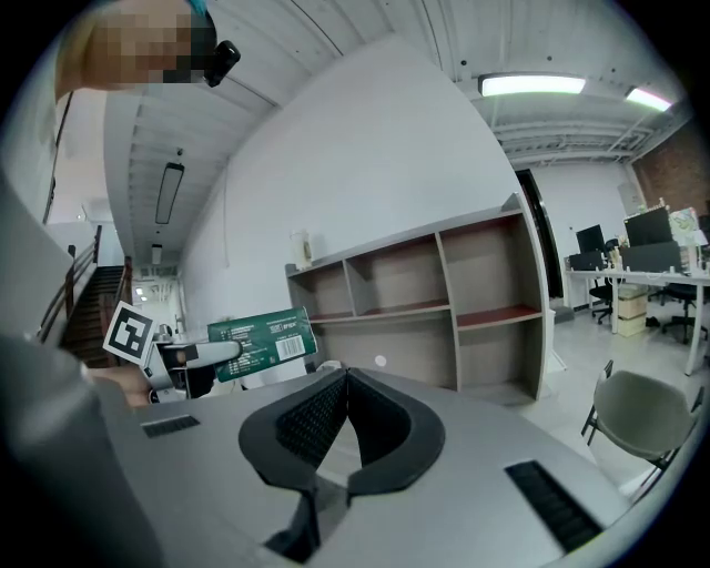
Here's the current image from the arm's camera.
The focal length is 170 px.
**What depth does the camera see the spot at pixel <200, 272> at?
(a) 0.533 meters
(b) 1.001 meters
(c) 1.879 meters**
(c) 1.879 meters

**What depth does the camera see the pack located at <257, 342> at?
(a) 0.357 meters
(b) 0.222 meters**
(b) 0.222 meters

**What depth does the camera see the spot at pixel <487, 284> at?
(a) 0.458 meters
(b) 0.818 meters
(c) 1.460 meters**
(a) 0.458 meters

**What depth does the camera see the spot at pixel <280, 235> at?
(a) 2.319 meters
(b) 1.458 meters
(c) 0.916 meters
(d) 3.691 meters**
(c) 0.916 meters

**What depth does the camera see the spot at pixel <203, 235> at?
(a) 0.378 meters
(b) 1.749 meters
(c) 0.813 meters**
(b) 1.749 meters

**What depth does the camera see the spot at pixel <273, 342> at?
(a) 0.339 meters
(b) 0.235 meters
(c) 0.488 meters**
(b) 0.235 meters

